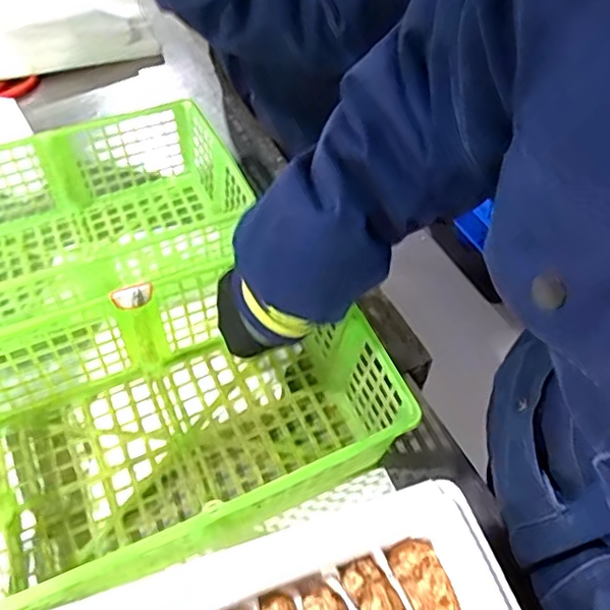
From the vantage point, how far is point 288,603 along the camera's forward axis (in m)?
0.391

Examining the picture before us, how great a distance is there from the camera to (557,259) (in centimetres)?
20.8

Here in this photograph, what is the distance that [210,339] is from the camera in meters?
0.596

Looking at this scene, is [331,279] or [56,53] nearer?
[331,279]

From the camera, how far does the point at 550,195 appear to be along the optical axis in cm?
20.6

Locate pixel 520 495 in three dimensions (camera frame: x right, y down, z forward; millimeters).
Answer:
(144, 127, 394)

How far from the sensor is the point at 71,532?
482 millimetres

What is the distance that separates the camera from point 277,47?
0.571m

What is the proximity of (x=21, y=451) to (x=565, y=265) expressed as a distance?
1.609 ft

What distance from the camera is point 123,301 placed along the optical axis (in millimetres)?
510

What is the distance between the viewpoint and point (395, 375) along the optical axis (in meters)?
0.472

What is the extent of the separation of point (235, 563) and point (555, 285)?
28.1 centimetres

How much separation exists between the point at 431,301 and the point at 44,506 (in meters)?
1.061

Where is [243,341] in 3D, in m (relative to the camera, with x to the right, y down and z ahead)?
(-0.052, 0.031, 0.502)

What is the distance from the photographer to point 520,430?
392 millimetres

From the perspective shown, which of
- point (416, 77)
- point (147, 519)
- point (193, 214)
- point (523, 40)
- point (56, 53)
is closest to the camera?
point (523, 40)

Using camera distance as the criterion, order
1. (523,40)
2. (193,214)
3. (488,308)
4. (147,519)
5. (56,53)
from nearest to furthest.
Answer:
(523,40) < (147,519) < (193,214) < (56,53) < (488,308)

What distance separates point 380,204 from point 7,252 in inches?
18.53

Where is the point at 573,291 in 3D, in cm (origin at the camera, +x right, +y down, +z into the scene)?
(9.4, -0.5, 20.7)

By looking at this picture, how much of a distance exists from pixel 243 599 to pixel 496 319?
47.24 inches

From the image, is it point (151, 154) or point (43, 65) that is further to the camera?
point (43, 65)

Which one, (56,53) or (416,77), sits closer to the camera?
(416,77)

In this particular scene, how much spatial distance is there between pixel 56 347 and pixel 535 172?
436 mm
